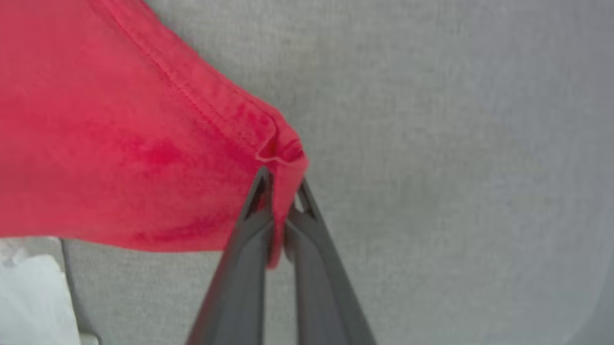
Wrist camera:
**Tell me if the surface at (478, 120) is nearer to the camera than 400 millimeters. Reply YES or NO.**
YES.

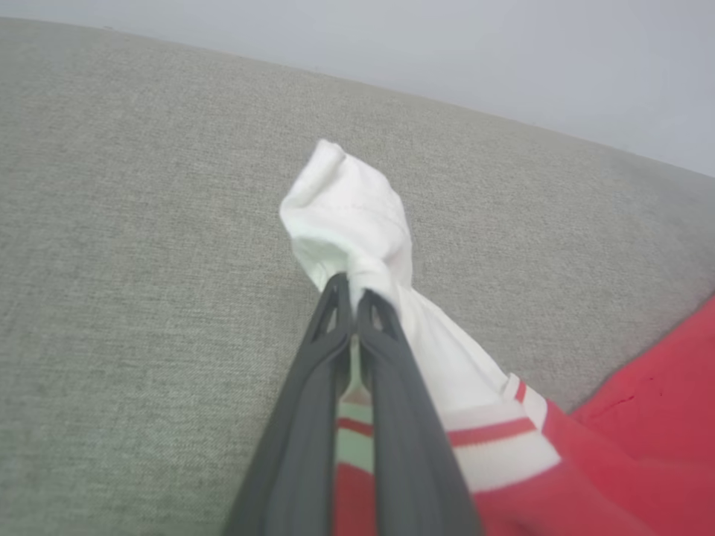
**Tell me if the surface at (161, 121) is nearer to the camera than 500 millimeters. Reply YES or NO.**
YES.

